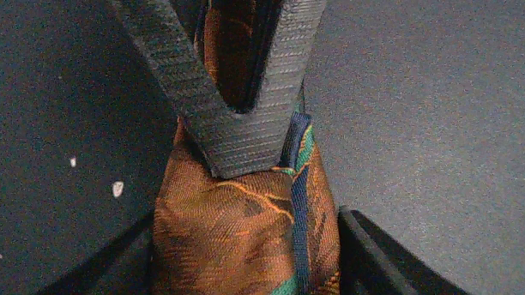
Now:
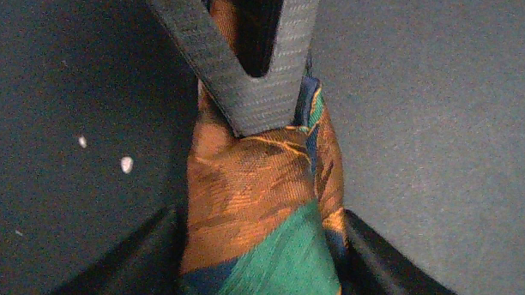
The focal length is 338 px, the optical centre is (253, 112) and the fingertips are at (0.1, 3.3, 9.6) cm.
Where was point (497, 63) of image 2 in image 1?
[504, 101]
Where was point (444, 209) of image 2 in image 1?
[443, 254]
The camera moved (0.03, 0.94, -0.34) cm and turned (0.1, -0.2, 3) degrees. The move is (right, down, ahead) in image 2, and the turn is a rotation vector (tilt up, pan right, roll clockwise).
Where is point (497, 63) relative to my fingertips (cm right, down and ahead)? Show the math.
Match in image 1: (504, 101)
Lens distortion: small
Corrected for the turn = (504, 101) rotated by (-0.1, 0.2, -3) degrees = (505, 88)
Disparity in y = 88 - 63 = 25 px
Pixels from centre = 88 - 112 = -24 px
Depth = (focal length × move down - pixels from centre × move ahead) / disparity = (338 × 0.94 - (-24) × (-0.34)) / 25 = (317.72 - 8.16) / 25 = 309.56 / 25 = 12.4 cm
Right of the camera = (x - centre x) × depth / focal length = (497 - 253) × 12.4 / 338 = 9.0 cm
Down from the camera = (y - centre y) × depth / focal length = (63 - 112) × 12.4 / 338 = -1.8 cm
Offset = (right, down, depth) - fingertips = (9.0, -1.8, 12.4) - (0.1, 3.3, 9.6) = (8.9, -5.1, 2.8) cm
Between the fingers? no
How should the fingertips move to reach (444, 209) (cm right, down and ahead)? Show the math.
Match in image 1: (443, 254)
Lens distortion: small
Corrected for the turn = (443, 254) rotated by (-0.1, 0.2, -3) degrees = (452, 245)
Disparity in y = 245 - 209 = 36 px
Pixels from centre = 245 - 112 = 133 px
Depth = (focal length × move down - pixels from centre × move ahead) / disparity = (338 × 0.94 - 133 × (-0.34)) / 36 = (317.72 - (-45.22)) / 36 = 362.94 / 36 = 10.1 cm
Right of the camera = (x - centre x) × depth / focal length = (444 - 253) × 10.1 / 338 = 5.7 cm
Down from the camera = (y - centre y) × depth / focal length = (209 - 112) × 10.1 / 338 = 2.9 cm
Offset = (right, down, depth) - fingertips = (5.7, 2.9, 10.1) - (0.1, 3.3, 9.6) = (5.6, -0.4, 0.5) cm
Between the fingers? no
